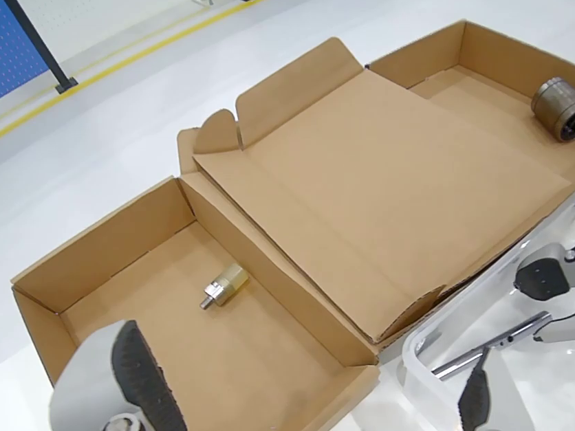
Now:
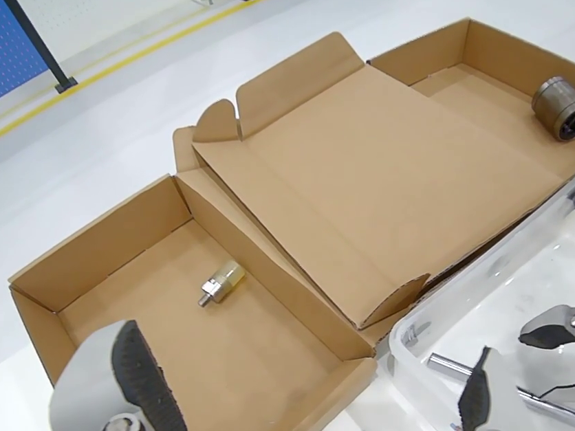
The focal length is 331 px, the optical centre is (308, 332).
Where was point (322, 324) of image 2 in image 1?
[323, 326]
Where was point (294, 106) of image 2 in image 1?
[295, 108]
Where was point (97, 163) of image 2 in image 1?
[97, 163]
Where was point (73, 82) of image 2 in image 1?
[73, 82]
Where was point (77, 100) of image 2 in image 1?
[77, 100]
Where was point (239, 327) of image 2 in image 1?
[240, 329]
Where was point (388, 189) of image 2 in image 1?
[389, 191]
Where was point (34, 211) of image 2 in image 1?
[35, 211]
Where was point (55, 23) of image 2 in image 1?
[55, 24]
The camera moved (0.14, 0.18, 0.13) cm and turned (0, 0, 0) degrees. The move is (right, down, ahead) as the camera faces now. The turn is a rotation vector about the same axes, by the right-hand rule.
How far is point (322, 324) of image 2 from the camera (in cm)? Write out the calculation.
Same point in image 1: (323, 326)
Lens distortion: small
Without the rotation = (323, 326) rotated by (0, 0, 0) degrees = (323, 326)
Shift in y = 326 - 324 = 2 px, too small to triangulate
Depth ≈ 30.7 cm
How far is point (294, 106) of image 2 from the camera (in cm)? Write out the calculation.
Same point in image 1: (295, 108)
Lens distortion: too large to triangulate
Depth ≈ 41.6 cm
